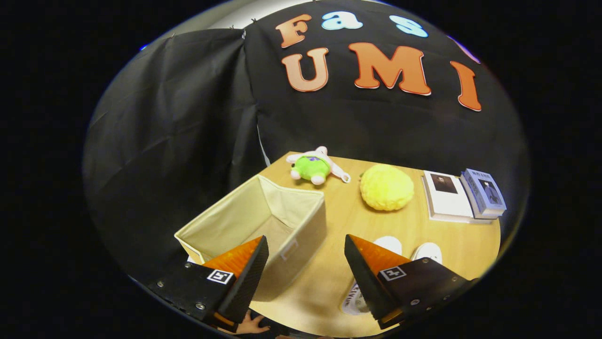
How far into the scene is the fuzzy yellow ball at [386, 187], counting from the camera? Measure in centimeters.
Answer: 36.5 centimeters
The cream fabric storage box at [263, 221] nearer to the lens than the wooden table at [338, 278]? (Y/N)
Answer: N
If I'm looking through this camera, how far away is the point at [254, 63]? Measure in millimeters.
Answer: 771 millimeters
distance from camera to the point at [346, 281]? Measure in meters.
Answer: 0.245 meters
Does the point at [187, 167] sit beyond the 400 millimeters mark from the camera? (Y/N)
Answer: Y
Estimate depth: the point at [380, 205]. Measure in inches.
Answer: 14.7 inches
